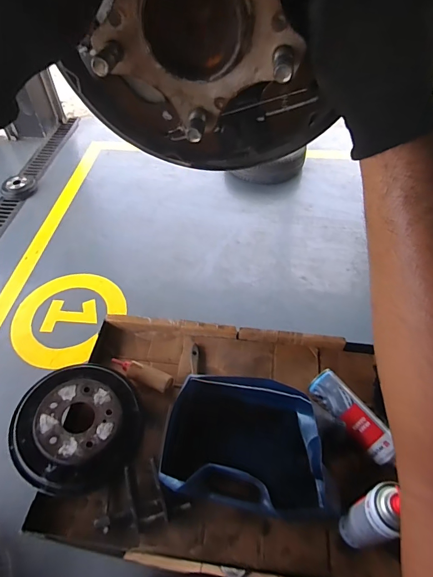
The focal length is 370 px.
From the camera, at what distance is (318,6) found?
0.663ft

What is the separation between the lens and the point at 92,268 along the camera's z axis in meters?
2.325

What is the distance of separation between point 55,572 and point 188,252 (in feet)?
5.384

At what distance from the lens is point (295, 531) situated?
26.91 inches

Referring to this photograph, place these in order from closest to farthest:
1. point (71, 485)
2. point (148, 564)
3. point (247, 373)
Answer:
point (71, 485)
point (247, 373)
point (148, 564)

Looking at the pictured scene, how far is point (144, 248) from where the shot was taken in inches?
93.32

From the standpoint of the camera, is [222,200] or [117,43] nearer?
[117,43]

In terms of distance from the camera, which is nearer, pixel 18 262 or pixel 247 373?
pixel 247 373

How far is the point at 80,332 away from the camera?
2.038m

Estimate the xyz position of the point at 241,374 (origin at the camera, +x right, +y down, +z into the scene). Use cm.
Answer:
(5.8, 20.2, 86.2)

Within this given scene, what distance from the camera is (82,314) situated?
6.808 ft

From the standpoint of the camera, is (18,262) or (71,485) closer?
(71,485)

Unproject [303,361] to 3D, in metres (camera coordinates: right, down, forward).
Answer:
(0.211, 0.177, 0.890)

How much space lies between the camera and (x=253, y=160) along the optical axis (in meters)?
0.349

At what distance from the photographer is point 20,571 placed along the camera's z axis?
133.8cm

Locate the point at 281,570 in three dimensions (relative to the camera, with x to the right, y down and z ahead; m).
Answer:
(0.115, 0.498, 0.647)

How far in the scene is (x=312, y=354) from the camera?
0.892 metres

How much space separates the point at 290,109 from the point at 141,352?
755mm

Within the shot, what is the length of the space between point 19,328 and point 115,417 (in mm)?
1553

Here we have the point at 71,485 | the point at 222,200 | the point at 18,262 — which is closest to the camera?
the point at 71,485

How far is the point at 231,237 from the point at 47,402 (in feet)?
5.784

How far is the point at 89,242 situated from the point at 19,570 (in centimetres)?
173.2

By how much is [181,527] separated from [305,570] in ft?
0.762
